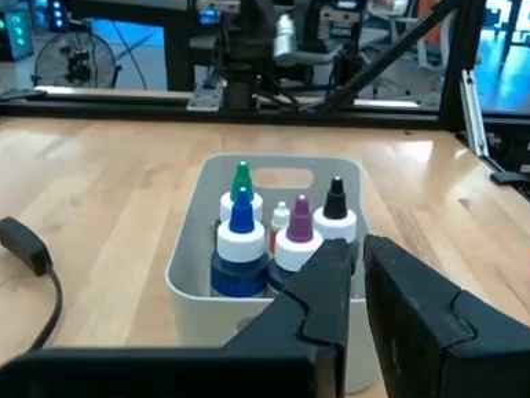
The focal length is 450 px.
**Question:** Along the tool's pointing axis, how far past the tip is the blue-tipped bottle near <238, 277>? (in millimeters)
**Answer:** 122 millimeters.

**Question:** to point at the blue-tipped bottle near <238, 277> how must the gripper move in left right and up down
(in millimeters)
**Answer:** Left: 52 millimeters, down: 90 millimeters.

